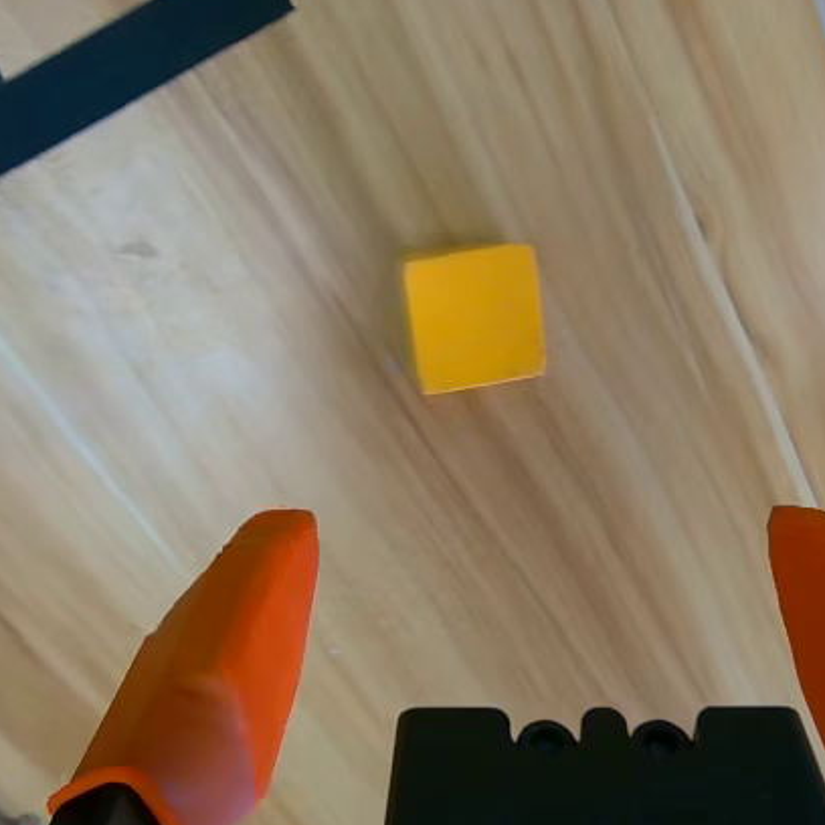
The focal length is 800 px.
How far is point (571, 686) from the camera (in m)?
0.329
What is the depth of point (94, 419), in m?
0.257
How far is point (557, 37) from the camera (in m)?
0.248
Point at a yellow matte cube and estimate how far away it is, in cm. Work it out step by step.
Location: (476, 322)
Edges: (465, 250), (484, 384)
Size in the image = √((484 - 465)² + (384 - 250)²) = 135 px
True size ≈ 3.9 cm
Distance from the camera = focal length × true size / size in the image = 800 × 3.9 / 135 = 23.1 cm
